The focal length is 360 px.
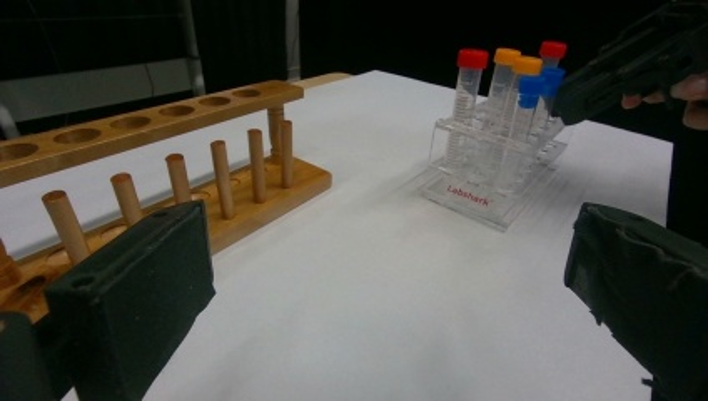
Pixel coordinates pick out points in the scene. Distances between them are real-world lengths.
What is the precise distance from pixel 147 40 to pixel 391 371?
201.6 cm

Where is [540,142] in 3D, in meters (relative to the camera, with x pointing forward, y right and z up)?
(0.285, 0.147, 0.046)

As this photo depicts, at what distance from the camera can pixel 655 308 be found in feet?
0.214

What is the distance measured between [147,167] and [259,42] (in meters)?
2.358

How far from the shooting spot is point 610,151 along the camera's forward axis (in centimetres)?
45.0

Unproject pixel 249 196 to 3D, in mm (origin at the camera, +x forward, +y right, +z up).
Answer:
(289, -83, 4)

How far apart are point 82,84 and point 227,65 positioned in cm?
100.2

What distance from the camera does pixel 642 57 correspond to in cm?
25.9

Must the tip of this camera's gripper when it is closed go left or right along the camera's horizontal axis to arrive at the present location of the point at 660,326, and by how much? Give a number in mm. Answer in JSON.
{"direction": "right", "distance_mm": 46}

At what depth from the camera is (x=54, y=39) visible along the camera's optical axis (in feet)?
4.814

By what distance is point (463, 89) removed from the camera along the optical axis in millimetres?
277

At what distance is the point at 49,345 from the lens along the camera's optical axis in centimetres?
5.3

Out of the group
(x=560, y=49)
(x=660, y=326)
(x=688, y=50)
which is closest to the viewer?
(x=660, y=326)

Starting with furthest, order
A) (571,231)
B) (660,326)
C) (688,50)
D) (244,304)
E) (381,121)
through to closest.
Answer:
(381,121), (571,231), (688,50), (244,304), (660,326)

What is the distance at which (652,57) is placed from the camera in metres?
0.251

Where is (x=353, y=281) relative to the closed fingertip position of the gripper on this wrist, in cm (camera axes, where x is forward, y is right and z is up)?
(12.5, -1.0, -4.5)

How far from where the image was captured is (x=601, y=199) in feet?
1.141

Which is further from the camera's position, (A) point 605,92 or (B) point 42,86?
(B) point 42,86

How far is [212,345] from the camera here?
19.3 centimetres

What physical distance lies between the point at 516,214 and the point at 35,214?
39.3 cm

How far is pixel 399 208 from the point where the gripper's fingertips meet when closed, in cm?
20.5

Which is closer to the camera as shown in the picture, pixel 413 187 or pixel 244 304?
pixel 244 304

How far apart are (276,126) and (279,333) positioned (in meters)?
0.183

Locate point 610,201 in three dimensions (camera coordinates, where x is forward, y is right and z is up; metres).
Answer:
(0.345, 0.245, 0.000)

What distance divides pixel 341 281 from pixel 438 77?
1.035 metres

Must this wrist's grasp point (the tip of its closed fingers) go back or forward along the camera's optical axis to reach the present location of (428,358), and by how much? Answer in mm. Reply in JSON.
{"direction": "forward", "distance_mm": 79}

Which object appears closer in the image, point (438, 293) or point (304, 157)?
point (438, 293)
